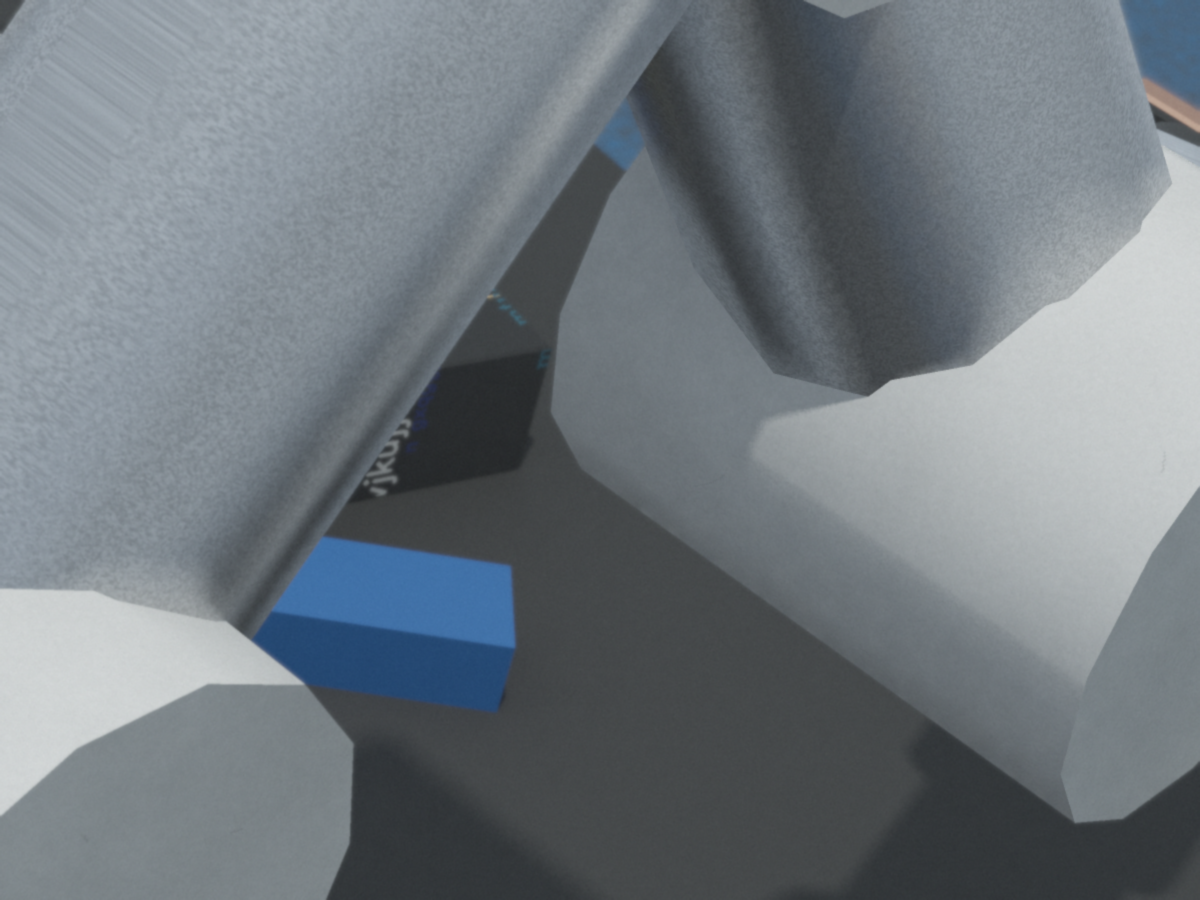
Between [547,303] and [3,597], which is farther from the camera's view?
[547,303]

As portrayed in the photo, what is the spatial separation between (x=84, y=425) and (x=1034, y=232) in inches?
5.12

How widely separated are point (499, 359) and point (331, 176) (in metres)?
0.422

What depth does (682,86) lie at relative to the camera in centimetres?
42.2

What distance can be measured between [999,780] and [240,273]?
1.406 ft

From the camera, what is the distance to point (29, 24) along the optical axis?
388 millimetres

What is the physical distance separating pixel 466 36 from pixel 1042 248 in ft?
0.306

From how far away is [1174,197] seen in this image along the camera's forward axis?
1.475 ft

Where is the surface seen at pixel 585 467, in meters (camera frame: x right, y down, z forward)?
(-0.002, 0.003, 0.498)

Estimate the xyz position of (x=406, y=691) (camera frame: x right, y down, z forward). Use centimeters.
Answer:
(-4.4, 5.4, 74.1)

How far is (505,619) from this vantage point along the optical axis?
0.743 metres

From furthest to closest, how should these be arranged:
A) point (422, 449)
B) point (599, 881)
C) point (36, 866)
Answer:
point (422, 449)
point (599, 881)
point (36, 866)

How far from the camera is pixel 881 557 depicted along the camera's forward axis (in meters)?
0.446

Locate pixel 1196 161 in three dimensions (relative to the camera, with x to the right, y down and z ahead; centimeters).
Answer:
(9.4, -4.6, 52.0)

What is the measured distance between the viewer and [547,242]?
92.0cm

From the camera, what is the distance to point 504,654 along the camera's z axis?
0.737 meters

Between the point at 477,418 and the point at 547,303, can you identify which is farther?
the point at 547,303

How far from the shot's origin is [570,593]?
0.789 meters

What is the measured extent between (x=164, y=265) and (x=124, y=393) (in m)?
0.015

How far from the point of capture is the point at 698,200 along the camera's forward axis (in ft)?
1.435

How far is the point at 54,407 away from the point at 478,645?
0.366 metres

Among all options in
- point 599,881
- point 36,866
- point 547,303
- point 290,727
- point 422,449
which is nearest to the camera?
point 36,866
